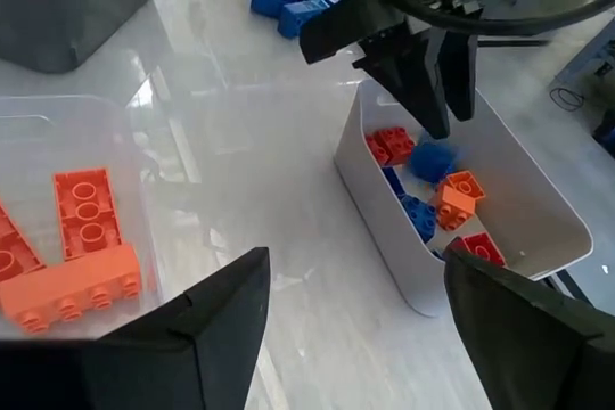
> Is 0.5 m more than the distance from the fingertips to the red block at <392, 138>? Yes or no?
Yes
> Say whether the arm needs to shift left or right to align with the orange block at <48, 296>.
Left
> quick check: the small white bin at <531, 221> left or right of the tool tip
Right
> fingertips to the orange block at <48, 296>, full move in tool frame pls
Left 0.148 m; down 0.053 m; forward 0.061 m
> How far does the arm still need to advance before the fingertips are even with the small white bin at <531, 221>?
0.203 m
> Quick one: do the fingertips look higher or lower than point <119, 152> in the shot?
Lower
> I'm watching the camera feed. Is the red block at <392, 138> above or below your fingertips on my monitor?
Above
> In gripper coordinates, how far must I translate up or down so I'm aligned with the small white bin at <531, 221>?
Down 0.072 m
